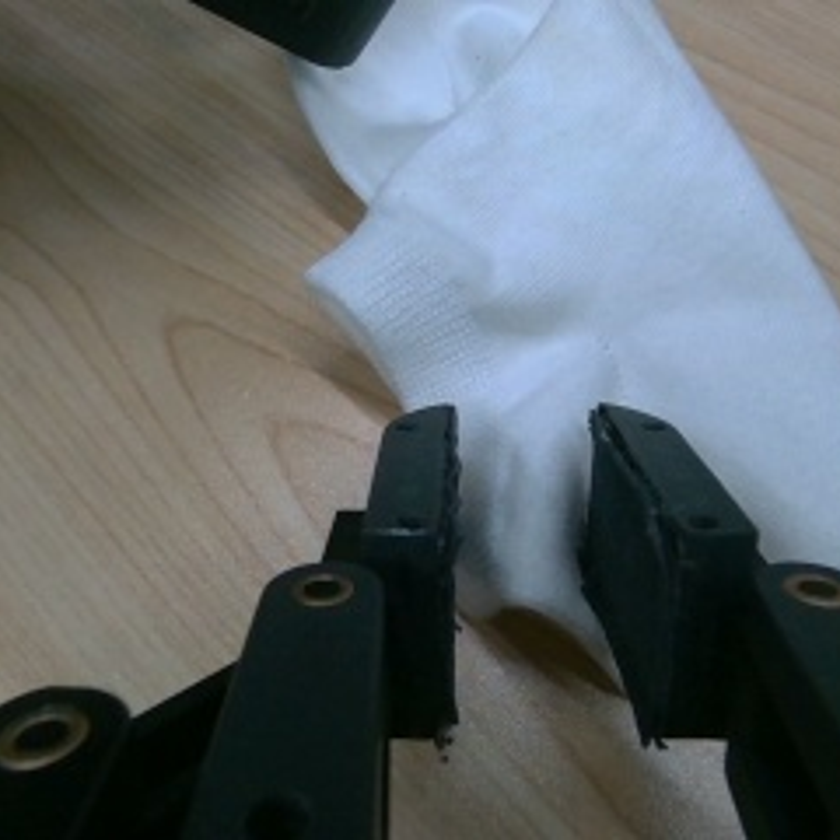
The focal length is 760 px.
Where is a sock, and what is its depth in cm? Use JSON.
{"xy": [568, 271], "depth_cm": 10.4}
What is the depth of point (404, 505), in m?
0.075
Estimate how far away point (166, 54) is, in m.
0.162
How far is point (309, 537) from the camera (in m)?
0.116
